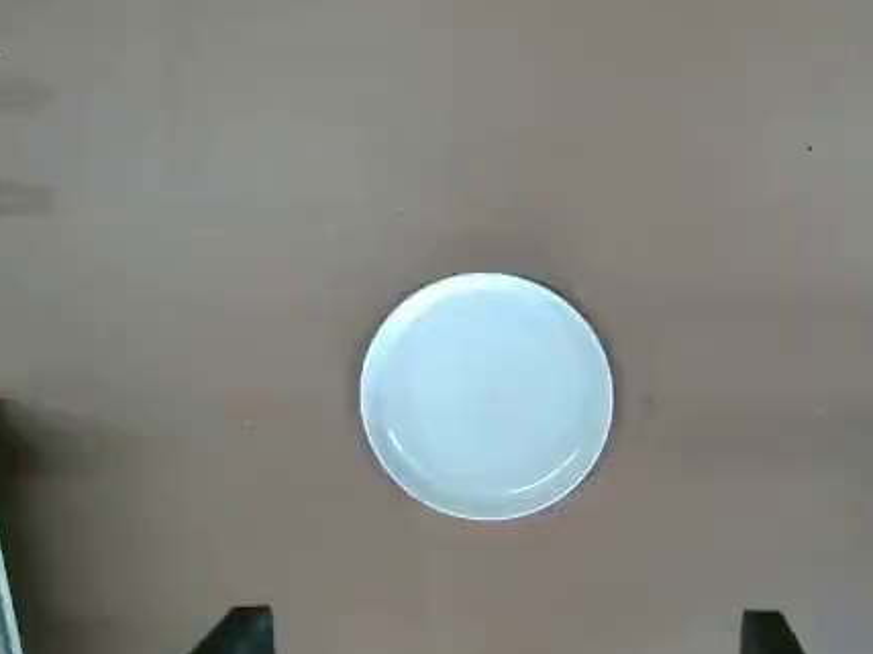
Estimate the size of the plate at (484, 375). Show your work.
Actual size ~ 18.4 cm
Opposite edges: (362, 397), (612, 397)
Size in pixels = 612 - 362 = 250 px
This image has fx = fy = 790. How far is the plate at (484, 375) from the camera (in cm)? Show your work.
Distance = focal length * actual size / size in pixels = 790 * 18.4 / 250 = 58.1 cm
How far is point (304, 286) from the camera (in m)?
0.584
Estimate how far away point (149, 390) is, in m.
0.597
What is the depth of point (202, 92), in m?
0.560
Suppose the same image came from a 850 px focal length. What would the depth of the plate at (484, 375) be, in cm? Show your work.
Distance = focal length * actual size / size in pixels = 850 * 18.4 / 250 = 62.6 cm
